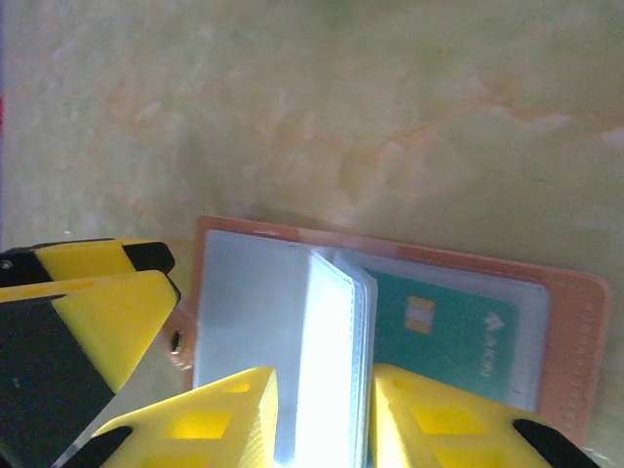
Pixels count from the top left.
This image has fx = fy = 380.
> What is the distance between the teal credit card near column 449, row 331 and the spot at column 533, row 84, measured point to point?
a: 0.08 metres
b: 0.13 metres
a
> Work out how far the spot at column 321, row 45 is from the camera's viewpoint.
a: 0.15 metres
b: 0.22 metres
a
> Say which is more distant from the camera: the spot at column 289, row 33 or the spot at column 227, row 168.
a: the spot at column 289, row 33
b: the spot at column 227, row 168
b
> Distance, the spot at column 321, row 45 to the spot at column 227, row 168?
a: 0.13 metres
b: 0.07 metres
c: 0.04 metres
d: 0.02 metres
b
